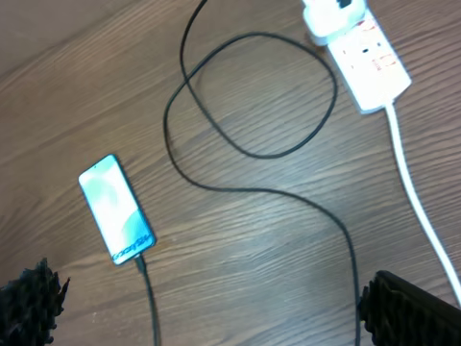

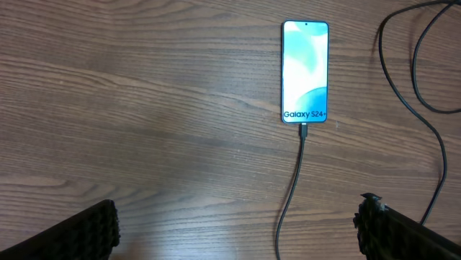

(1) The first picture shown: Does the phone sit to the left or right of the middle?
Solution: left
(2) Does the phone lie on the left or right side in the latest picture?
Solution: right
